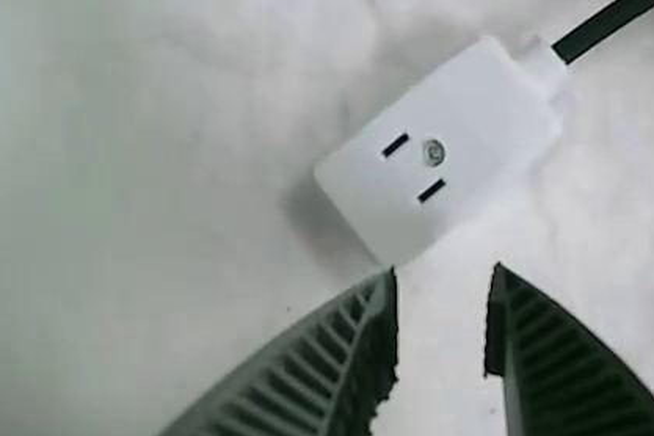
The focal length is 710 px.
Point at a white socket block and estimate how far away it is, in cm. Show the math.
Pixel: (466, 132)
Edge pixels: (412, 87), (493, 192)
Apparent size = sqrt((493 - 412)^2 + (192 - 87)^2) = 133 px
True size: about 2.4 cm
Distance = focal length * true size / apparent size = 710 * 2.4 / 133 = 12.8 cm
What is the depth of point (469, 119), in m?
0.128
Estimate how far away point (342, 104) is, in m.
0.148
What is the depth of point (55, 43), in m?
0.154
